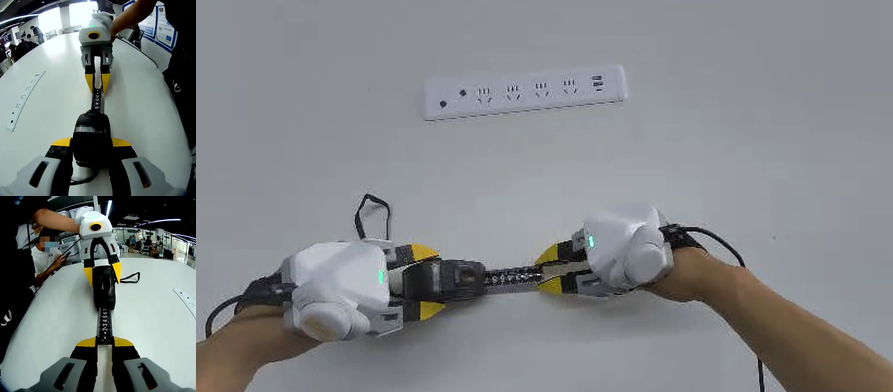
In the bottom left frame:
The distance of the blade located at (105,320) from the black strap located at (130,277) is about 0.23 meters.
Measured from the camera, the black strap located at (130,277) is 0.31 meters away.
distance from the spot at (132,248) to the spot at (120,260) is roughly 4.72 meters
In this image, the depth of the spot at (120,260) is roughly 0.53 meters.
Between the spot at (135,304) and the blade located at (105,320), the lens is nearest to the blade located at (105,320).
